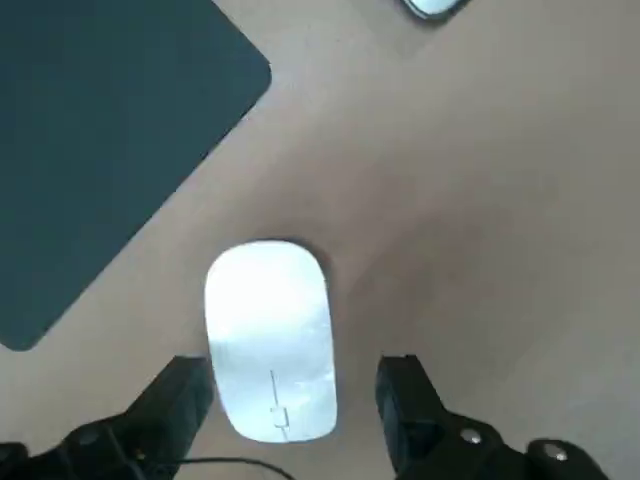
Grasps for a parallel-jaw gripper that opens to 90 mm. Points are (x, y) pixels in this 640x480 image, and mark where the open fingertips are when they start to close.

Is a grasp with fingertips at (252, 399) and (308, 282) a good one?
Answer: No

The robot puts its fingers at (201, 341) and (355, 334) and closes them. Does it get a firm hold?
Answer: Yes

